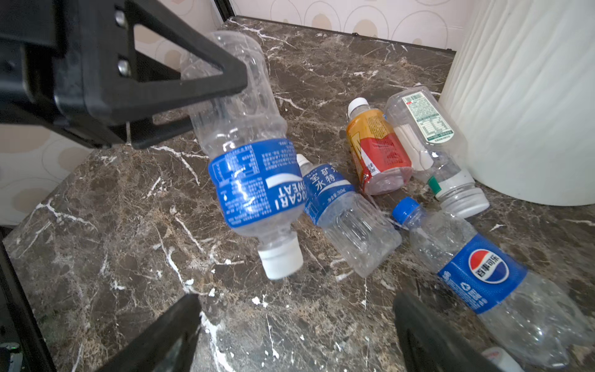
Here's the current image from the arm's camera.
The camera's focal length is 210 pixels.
Would moving the green-white label @ column 432, row 138 a bit to the left, as the camera sees it, bring it sideways closer to the blue label @ column 248, row 180? Return JSON.
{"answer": "yes"}
Sweeping across the image from its right edge, which of the blue label @ column 248, row 180 or the green-white label @ column 432, row 138 would the gripper draw level with first? Return JSON.
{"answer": "the green-white label"}
Of the statements the green-white label @ column 432, row 138 is nearer or the blue label @ column 248, row 180 is nearer, regarding closeness to the lens, which one is an error? Return JSON.
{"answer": "the green-white label is nearer"}
A rope from the camera is just long enough to reach the green-white label @ column 432, row 138. Would it reach the blue label @ column 248, row 180 too? Return JSON.
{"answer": "yes"}
